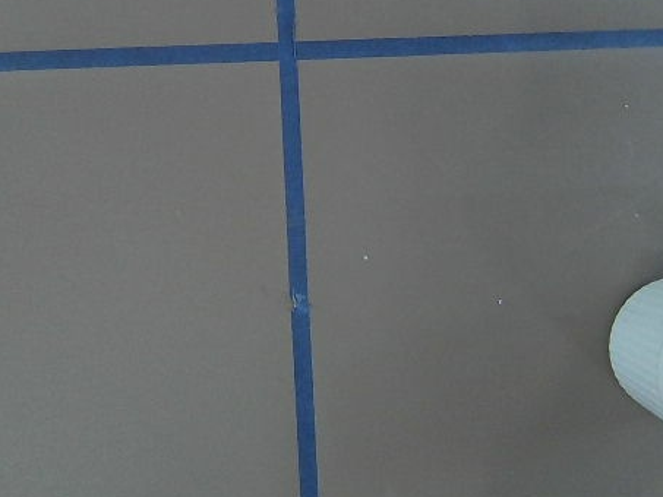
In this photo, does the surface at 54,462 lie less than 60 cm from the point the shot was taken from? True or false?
True.
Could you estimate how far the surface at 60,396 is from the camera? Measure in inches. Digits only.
14.4
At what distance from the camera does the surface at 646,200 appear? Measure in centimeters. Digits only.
37.8
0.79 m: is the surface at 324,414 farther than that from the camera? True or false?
False.
